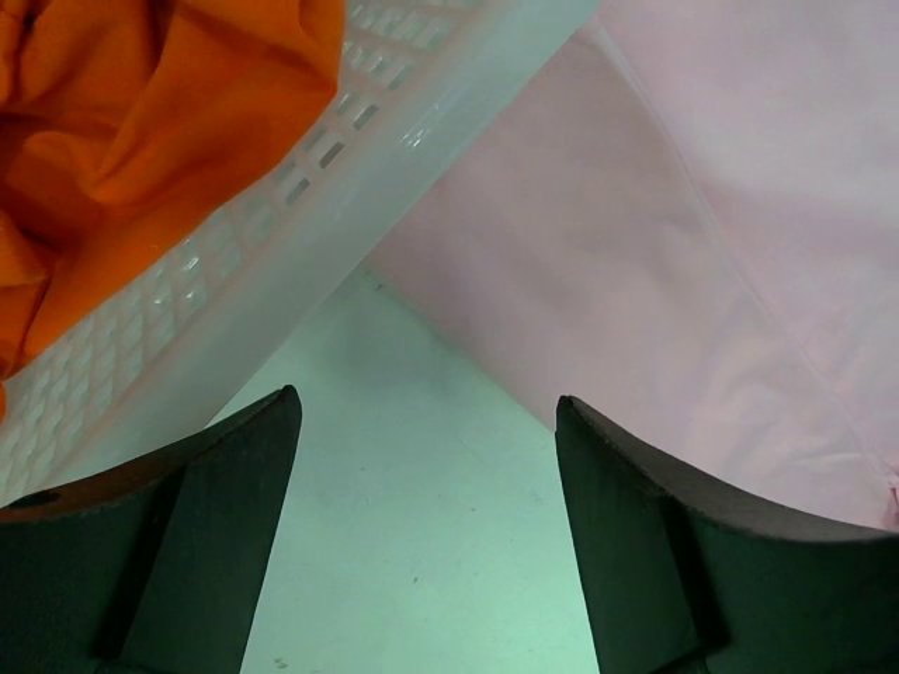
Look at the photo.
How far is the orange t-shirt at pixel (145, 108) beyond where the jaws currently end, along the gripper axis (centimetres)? 4.2 centimetres
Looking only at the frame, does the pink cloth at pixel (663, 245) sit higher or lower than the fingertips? higher
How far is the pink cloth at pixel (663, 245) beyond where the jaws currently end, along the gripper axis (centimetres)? 11.0 centimetres
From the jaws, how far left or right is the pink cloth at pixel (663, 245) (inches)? right 4.0 inches
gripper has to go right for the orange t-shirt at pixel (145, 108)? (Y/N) N
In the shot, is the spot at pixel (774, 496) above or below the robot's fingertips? below
